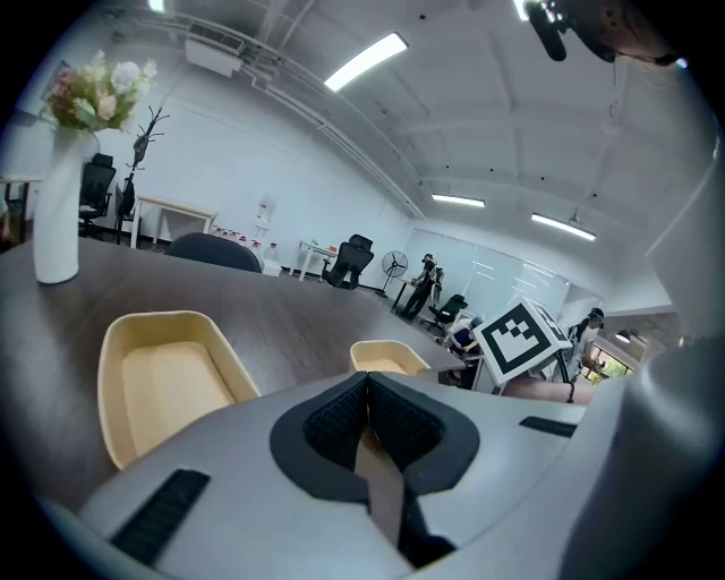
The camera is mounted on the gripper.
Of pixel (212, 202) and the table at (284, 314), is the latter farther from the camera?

nope

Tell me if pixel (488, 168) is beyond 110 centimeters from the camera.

yep

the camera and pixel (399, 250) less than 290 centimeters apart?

nope

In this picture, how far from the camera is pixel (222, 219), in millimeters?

Maybe 2077 millimeters.

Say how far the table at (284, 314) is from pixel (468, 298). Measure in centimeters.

That's roughly 425.0 centimeters.

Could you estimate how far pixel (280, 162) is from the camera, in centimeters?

I'd say 228.8 centimeters.

